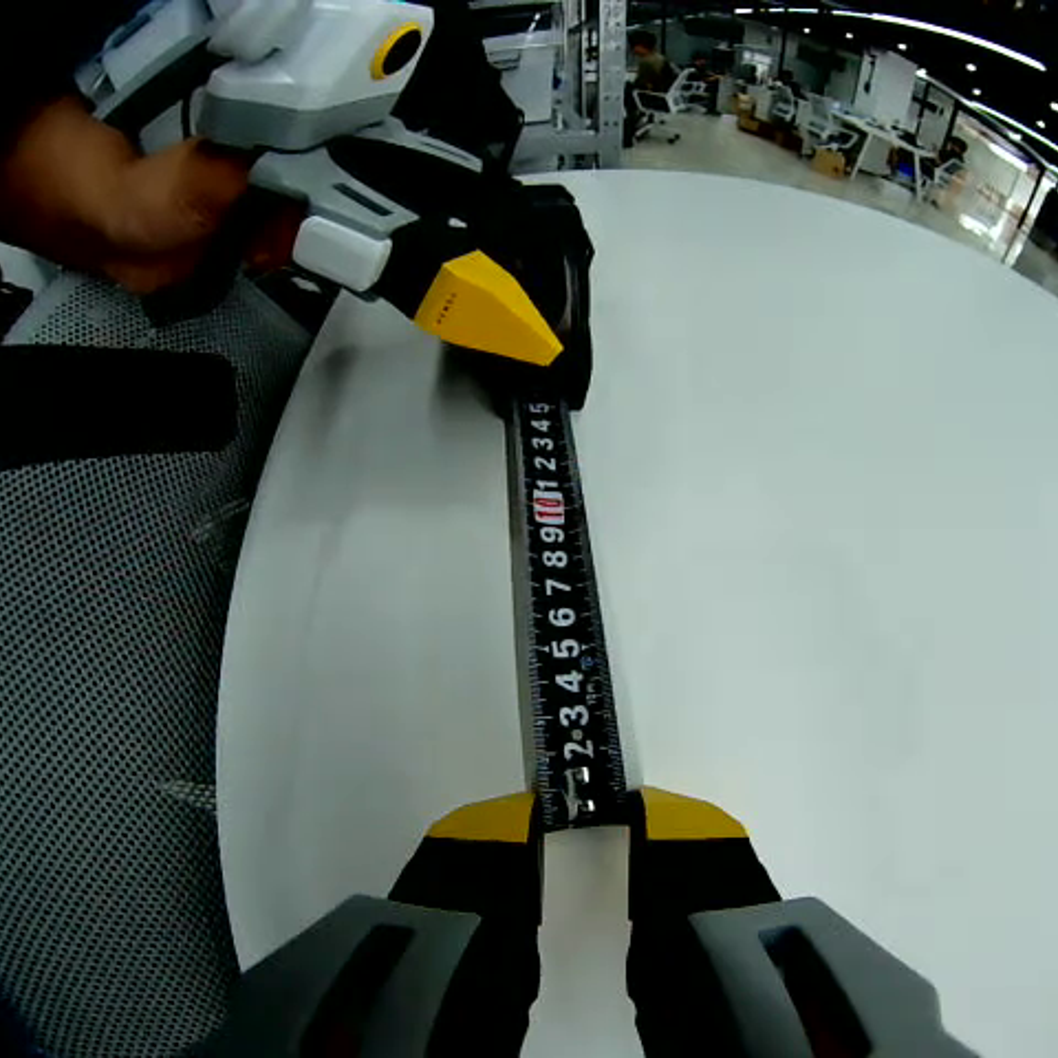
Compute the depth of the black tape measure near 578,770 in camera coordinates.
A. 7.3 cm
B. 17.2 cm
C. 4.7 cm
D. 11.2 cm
D

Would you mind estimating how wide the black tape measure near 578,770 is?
2.3 cm

